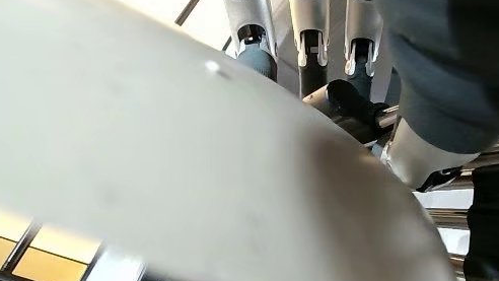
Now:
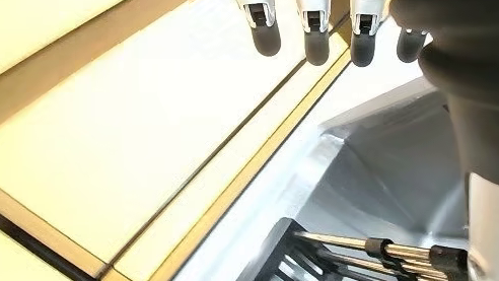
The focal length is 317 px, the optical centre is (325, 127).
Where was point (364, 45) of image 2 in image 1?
moved
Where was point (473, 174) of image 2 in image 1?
on the gripper
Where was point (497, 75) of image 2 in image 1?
on the gripper
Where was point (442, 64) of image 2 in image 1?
on the gripper
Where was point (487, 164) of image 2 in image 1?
on the gripper
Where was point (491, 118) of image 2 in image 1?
on the gripper
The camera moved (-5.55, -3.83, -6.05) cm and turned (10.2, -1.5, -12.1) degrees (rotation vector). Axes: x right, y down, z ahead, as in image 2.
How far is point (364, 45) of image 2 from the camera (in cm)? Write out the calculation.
Same point in image 1: it moved, so can't triangulate
Depth ~ 17.6 cm
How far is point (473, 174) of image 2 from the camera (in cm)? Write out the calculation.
Same point in image 1: it moves with the camera, so can't triangulate
Depth ~ 6.9 cm
